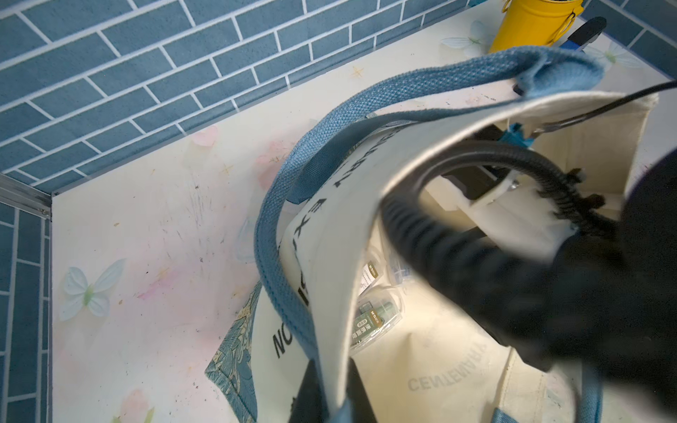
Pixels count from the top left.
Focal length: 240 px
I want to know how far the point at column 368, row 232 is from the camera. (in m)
About 0.082 m.

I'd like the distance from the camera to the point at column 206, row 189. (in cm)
It's about 43.0 cm away.

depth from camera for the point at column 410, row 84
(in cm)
14.2 cm from the camera.

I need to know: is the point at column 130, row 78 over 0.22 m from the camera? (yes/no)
yes

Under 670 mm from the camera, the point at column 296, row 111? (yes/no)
yes

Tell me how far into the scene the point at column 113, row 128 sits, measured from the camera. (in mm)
It's about 442 mm away.

